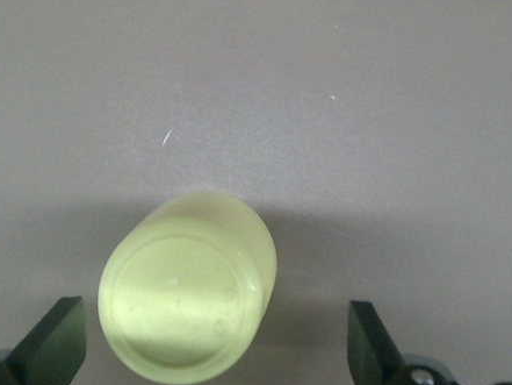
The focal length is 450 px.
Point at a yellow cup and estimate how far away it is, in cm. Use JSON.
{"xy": [186, 283], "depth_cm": 15.1}
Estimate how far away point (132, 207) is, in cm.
23.7
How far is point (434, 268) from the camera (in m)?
0.235
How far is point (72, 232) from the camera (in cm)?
23.5
